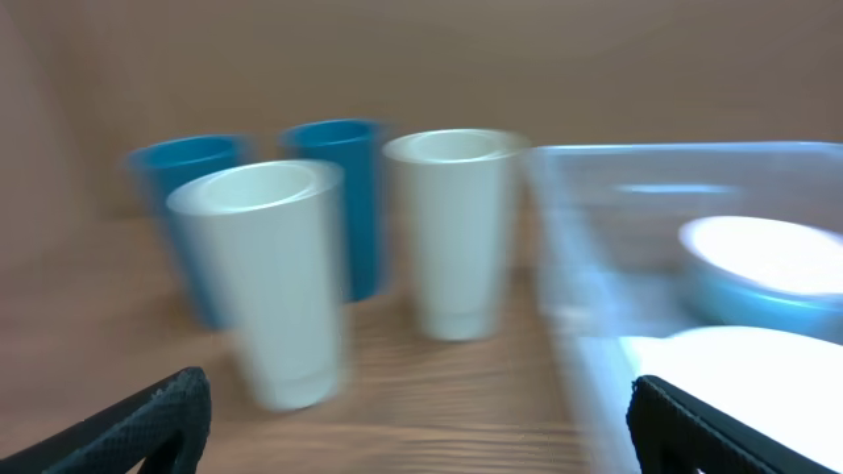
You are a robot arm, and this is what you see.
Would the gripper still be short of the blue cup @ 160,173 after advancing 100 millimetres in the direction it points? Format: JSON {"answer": true}
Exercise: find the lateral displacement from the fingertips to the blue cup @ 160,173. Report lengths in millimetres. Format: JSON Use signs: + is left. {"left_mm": 201}
